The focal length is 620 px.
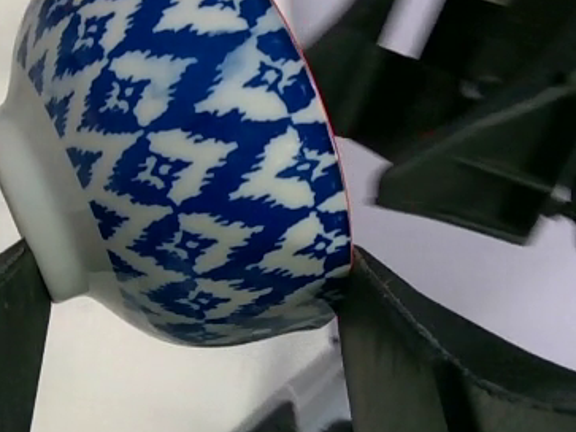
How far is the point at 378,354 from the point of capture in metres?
0.108

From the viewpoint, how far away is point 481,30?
0.976ft

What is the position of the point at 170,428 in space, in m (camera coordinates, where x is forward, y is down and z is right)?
(0.566, 0.192, -0.107)

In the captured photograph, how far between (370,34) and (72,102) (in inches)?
8.11

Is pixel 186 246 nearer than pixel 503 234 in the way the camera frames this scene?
Yes

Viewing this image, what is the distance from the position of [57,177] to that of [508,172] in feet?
0.576

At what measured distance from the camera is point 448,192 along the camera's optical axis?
0.232 meters

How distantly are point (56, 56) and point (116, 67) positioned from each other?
0.054 ft

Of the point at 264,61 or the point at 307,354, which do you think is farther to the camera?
the point at 307,354

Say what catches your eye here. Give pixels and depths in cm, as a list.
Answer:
- patterned bowl (180, 127): 11.1 cm

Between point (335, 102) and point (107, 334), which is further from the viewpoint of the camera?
point (107, 334)

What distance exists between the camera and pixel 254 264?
0.401 feet

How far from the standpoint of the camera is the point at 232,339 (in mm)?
141

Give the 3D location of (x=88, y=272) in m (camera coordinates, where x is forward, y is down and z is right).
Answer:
(0.129, 0.012, -0.042)

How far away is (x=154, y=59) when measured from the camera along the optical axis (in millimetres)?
111

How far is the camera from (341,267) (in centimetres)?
13.1

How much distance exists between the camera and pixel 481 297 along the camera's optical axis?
2.794 feet
